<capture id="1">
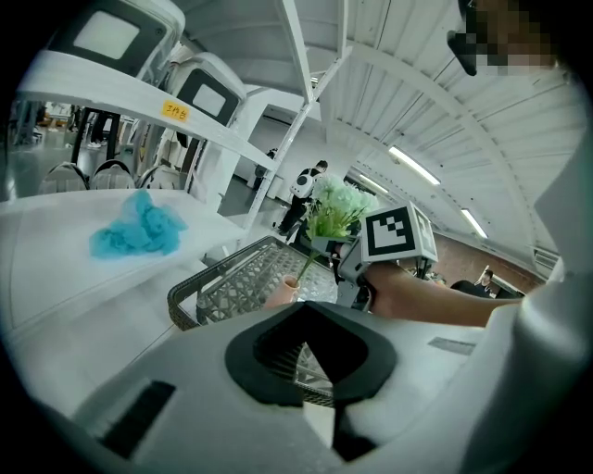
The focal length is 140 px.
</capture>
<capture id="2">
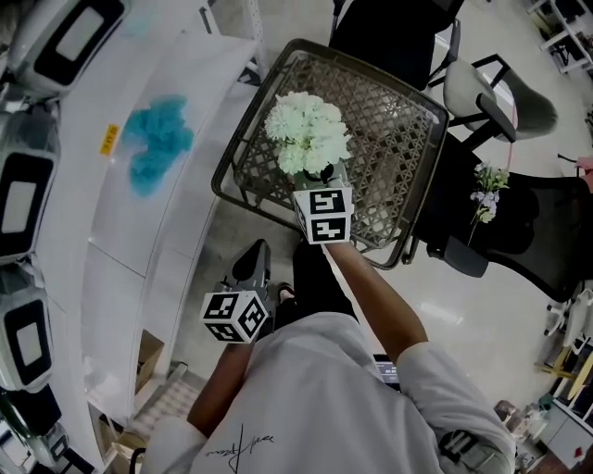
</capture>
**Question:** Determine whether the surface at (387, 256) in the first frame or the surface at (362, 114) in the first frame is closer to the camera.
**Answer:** the surface at (387, 256) in the first frame

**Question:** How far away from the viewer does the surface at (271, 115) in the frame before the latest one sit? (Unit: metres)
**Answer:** 3.57m

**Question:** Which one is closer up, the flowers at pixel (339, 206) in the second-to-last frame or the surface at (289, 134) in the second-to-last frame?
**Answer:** the flowers at pixel (339, 206) in the second-to-last frame

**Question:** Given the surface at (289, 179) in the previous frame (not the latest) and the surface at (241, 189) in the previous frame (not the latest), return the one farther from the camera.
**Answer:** the surface at (289, 179) in the previous frame (not the latest)

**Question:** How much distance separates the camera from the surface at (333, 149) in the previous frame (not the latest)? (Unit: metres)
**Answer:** 3.89m

